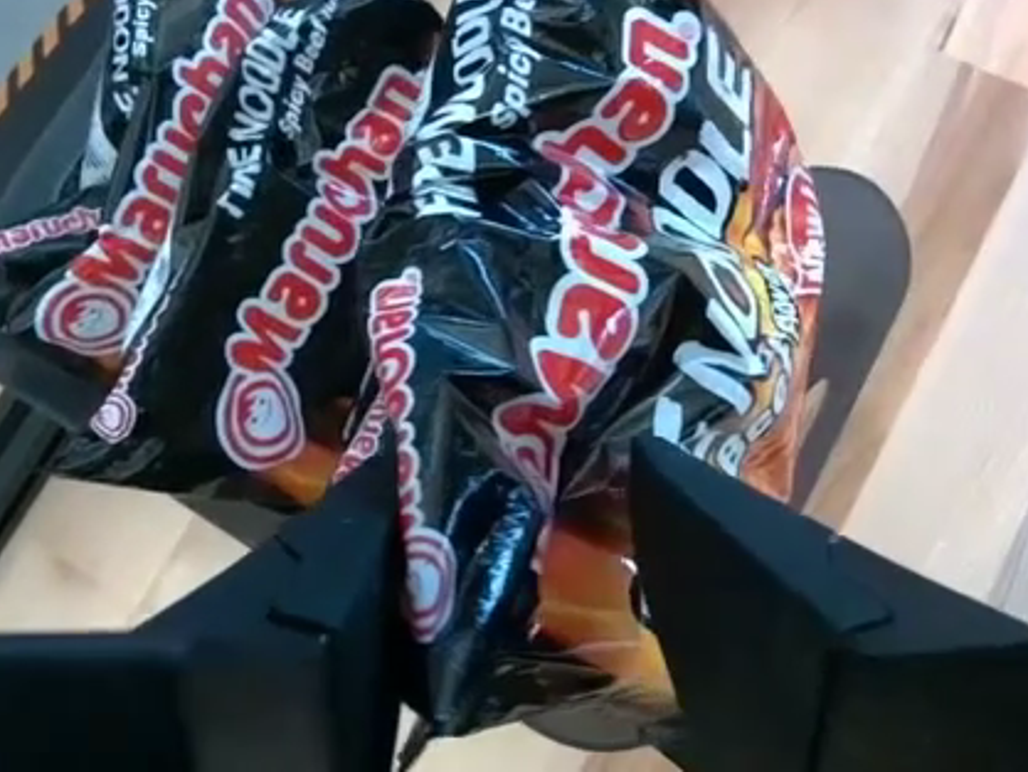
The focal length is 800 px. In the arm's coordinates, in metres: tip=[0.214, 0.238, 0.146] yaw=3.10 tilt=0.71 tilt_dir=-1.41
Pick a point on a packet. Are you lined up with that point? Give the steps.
Packet: pixel (595, 252)
Where the gripper would land, going straight down: (524, 475)
Error right in the picture: about 0.011 m
Error up in the picture: about 0.023 m
Picture right, in the arm's axes = (cos(yaw), sin(yaw)) = (cos(3.10), sin(3.10)) = (-0.999, 0.042)
Picture up, in the arm's axes = (-sin(yaw), cos(yaw)) = (-0.042, -0.999)
Move = error right * picture right + error up * picture up = 0.011 * (-0.999, 0.042) + 0.023 * (-0.042, -0.999) = (-0.012, -0.023) m
Goal = tip + move = (0.214, 0.238) + (-0.012, -0.023) = (0.202, 0.215) m
Distance to move = sqrt((-0.012)^2 + (-0.023)^2) = 0.026 m
Lined up (within 0.02 m)? 0.026 >= 0.02, so no
